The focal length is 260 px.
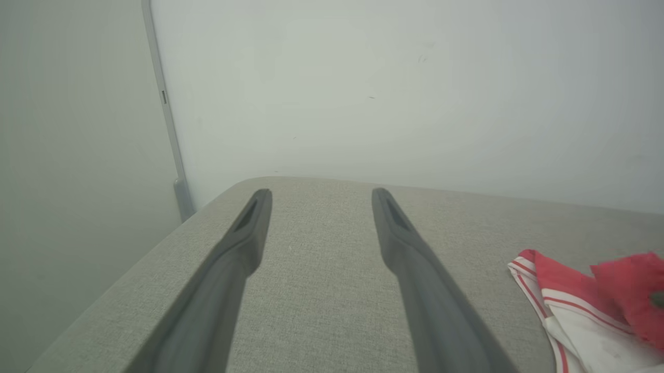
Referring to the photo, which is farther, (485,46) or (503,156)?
(503,156)

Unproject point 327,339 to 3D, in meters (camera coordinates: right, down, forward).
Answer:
(-0.005, 0.149, 0.230)

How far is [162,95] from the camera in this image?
2.353 ft

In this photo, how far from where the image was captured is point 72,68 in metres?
0.484

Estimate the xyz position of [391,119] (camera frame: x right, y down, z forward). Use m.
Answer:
(0.149, -0.147, 0.648)

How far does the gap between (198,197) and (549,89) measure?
1.037 meters

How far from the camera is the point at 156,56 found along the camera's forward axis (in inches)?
26.64

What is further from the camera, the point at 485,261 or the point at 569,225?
the point at 569,225

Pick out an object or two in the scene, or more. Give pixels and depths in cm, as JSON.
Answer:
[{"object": "garment", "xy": [581, 305], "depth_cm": 23.1}]

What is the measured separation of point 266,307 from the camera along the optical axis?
259mm

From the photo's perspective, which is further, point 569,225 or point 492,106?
point 492,106

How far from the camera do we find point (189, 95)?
729 mm

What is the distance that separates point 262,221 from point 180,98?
0.813m

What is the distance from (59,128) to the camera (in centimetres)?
47.8

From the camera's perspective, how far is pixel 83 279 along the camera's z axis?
555 millimetres

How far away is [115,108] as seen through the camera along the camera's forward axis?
585mm

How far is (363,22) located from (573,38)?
1.463 feet

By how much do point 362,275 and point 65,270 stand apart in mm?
654
